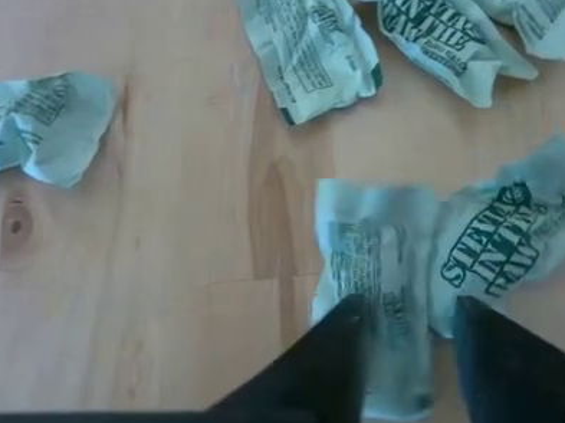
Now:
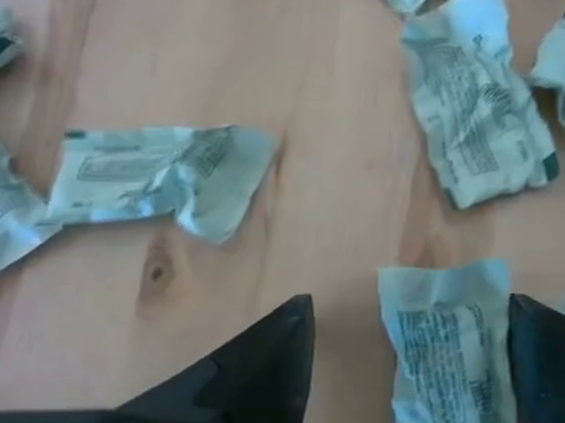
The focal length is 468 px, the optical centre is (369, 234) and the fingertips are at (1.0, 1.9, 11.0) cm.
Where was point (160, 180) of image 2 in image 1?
out of view
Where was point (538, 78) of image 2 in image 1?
out of view
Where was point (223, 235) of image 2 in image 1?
[71, 179]
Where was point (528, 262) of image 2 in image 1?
[367, 167]
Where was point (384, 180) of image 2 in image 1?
[227, 111]
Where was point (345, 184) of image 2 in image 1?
[191, 119]
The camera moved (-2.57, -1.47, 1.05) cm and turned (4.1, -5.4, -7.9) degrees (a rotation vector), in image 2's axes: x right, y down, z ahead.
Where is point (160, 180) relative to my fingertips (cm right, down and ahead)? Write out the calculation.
Same point in image 1: out of view, so can't triangulate
Depth by eye ≈ 11.4 cm
Right of the camera = (x - centre x) * depth / focal length = (160 - 369) * 11.4 / 468 = -5.1 cm
Down from the camera = (y - centre y) * depth / focal length = (180 - 234) * 11.4 / 468 = -1.3 cm
From the fingertips = (right, down, depth) - fingertips = (-5.1, -1.3, 11.4) - (1.0, 1.9, 11.0) = (-6.1, -3.2, 0.4) cm
Between the fingers? no
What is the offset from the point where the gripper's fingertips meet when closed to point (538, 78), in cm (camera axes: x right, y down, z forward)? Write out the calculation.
Same point in image 1: out of view, so can't triangulate
Depth by eye ≈ 11.9 cm
Right of the camera = (x - centre x) * depth / focal length = (538 - 369) * 11.9 / 468 = 4.3 cm
Down from the camera = (y - centre y) * depth / focal length = (78 - 234) * 11.9 / 468 = -4.0 cm
From the fingertips = (right, down, depth) - fingertips = (4.3, -4.0, 11.9) - (1.0, 1.9, 11.0) = (3.3, -5.9, 0.9) cm
Between the fingers? no
